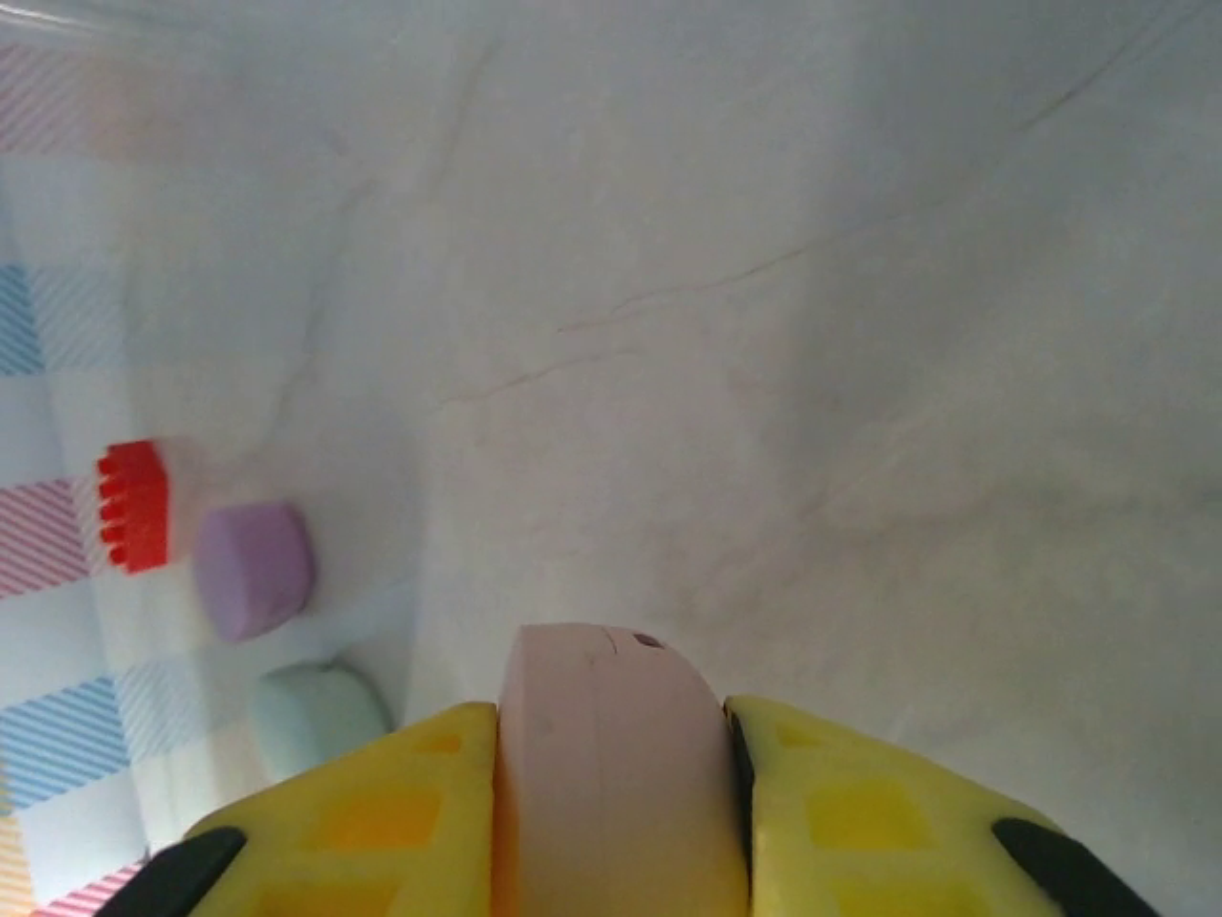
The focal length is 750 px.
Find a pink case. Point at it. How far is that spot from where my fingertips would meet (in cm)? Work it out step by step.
Where the fingertips would meet: at (614, 744), depth ≈ 9.3 cm
Pink case: at (611, 765), depth ≈ 7.4 cm
Forward = object depth − fingertip depth = 7.4 − 9.3 = -1.9 cm
Right of the fingertips ≈ -0.1 cm
Down from the fingertips ≈ -0.5 cm
Straight-line distance = √(forward² + right² + down²) = √((-1.9)² + (-0.1)² + (-0.5)²) = 2.0 cm
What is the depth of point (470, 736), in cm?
8.0
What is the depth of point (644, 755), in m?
0.075
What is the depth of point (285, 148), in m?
0.213
